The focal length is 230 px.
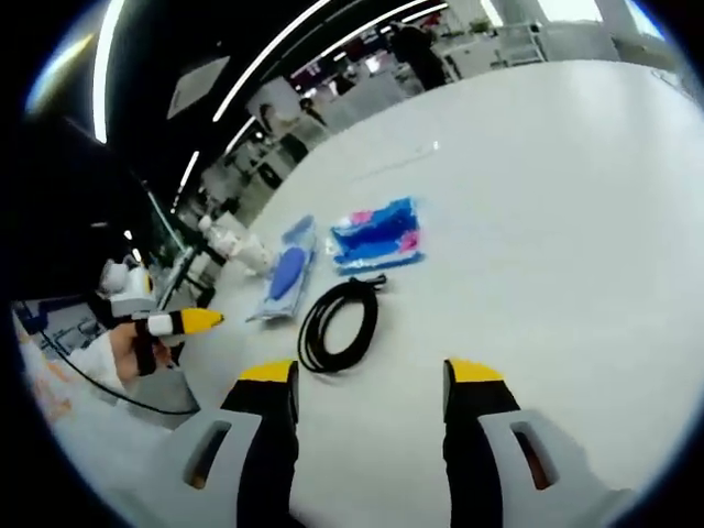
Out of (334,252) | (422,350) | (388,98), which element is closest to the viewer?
(422,350)

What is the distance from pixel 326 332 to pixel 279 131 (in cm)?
369.9

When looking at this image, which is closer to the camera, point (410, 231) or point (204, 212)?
point (410, 231)

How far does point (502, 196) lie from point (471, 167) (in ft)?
0.287

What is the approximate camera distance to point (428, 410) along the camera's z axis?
5.76 inches

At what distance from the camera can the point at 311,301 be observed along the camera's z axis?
1.031 feet

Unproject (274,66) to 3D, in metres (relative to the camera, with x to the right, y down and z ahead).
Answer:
(-1.562, -3.281, 2.790)

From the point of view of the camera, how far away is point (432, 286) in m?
0.221

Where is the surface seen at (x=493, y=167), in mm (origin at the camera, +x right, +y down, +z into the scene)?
(179, -124, 273)

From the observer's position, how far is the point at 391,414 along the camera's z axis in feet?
0.525

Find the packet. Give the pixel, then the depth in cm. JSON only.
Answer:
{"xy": [377, 234], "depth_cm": 29.6}

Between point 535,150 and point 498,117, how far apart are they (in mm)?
165

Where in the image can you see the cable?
[339, 325]

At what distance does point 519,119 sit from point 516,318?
37.9cm

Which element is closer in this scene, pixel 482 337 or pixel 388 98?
pixel 482 337

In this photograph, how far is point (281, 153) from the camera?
369.5 cm

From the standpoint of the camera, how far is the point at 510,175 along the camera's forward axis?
0.804ft

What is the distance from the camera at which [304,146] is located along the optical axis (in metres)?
3.053

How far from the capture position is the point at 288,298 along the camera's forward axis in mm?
340
